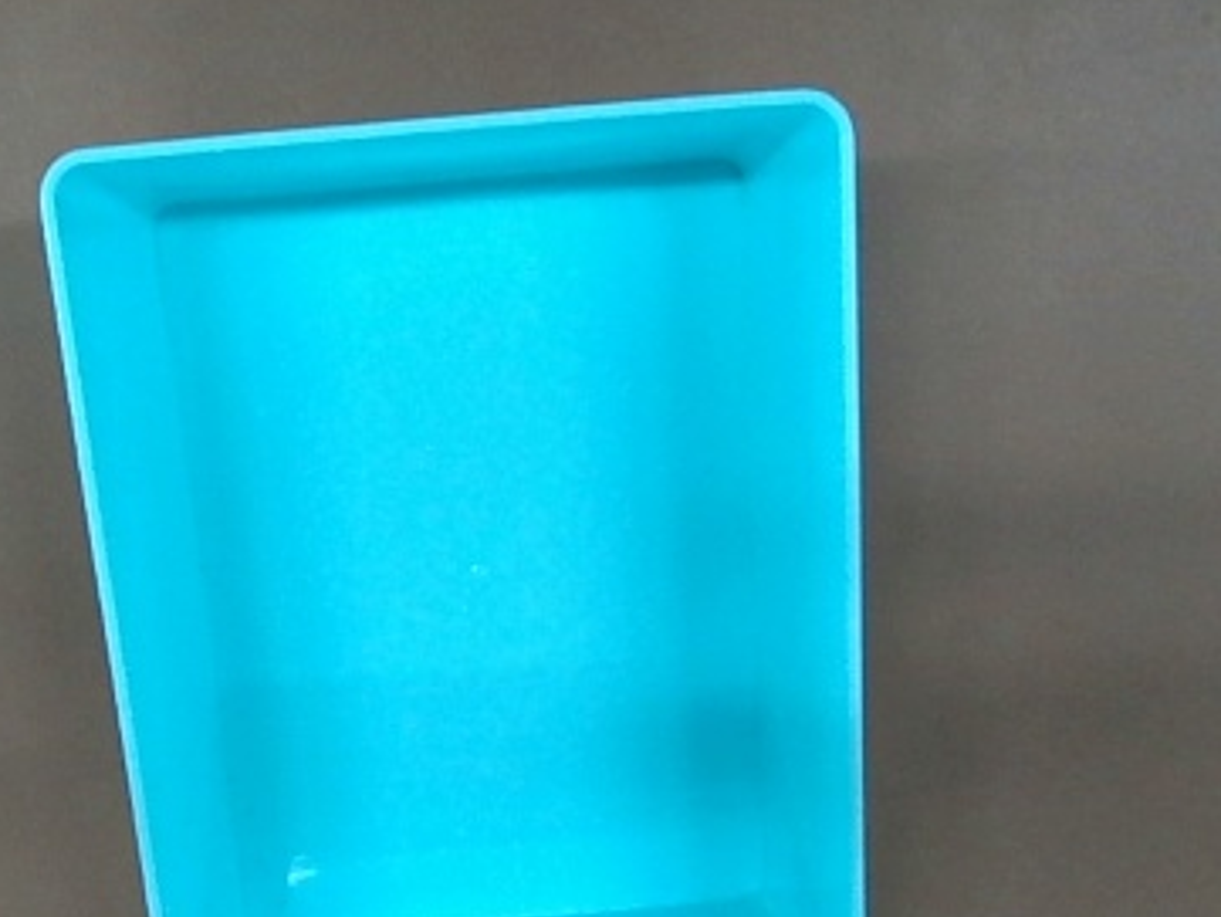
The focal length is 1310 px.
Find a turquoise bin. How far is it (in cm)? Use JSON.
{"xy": [465, 411], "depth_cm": 44.0}
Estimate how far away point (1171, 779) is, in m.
0.473
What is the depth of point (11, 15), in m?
0.408
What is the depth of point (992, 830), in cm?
47.7
